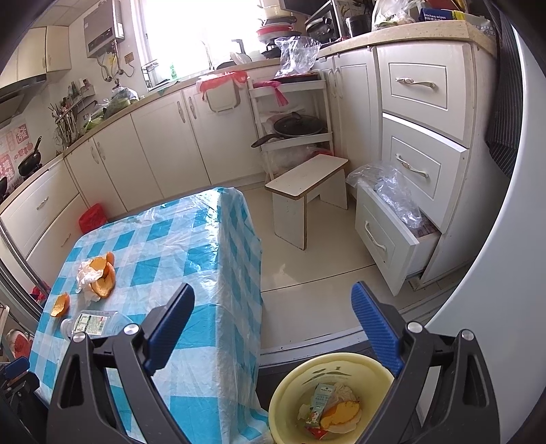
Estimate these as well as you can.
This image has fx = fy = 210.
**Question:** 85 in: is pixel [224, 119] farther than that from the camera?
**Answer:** no

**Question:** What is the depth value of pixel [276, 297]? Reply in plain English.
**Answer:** 28.1 in.

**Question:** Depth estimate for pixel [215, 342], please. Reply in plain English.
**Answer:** I'd say 7.7 in.

